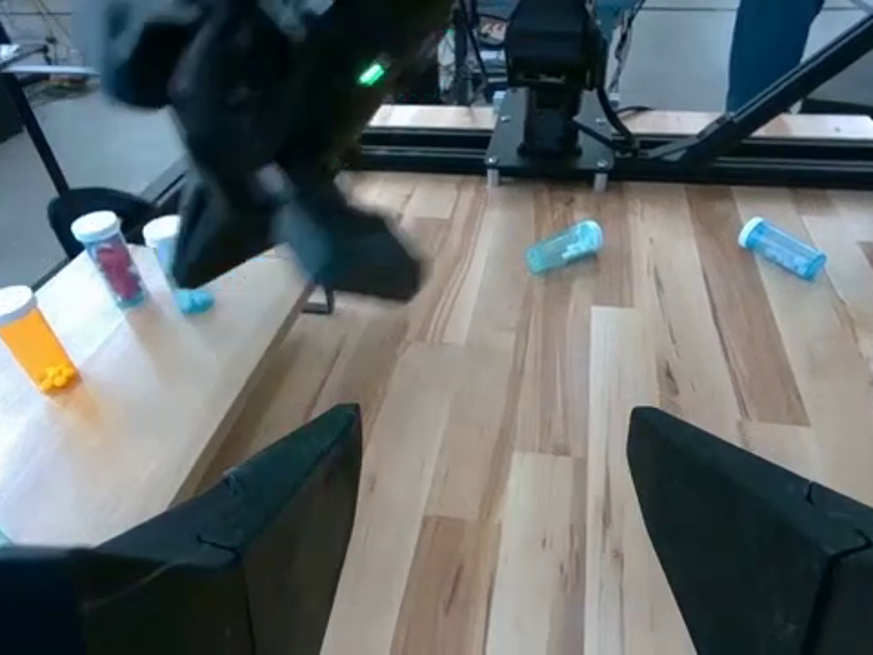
<question>Where does the white cap at (x=6, y=306) sit laterally compared with the fingertips?</question>
<answer>Looks like 10 in left.</answer>
<question>Exercise: find the lateral displacement from the fingertips to the blue bottle at (x=779, y=246).</question>
<answer>About 10 in right, I think.</answer>
<question>With 3.8 in more along my pointing direction, would I still be short of the white cap at (x=6, y=306)?</question>
<answer>Yes</answer>
<question>How far ahead along the tool axis is the blue bottle at (x=779, y=246) from the TCP?</question>
<answer>14 in forward.</answer>
